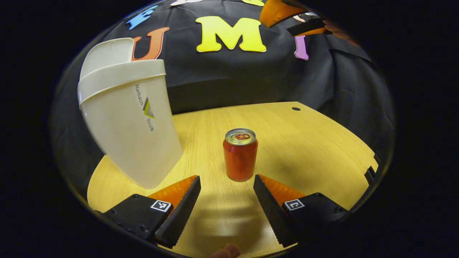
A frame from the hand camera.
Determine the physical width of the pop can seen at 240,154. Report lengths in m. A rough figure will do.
0.05 m

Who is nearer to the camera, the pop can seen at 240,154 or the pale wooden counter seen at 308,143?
The pop can

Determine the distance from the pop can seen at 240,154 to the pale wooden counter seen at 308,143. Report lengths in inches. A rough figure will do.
11 in

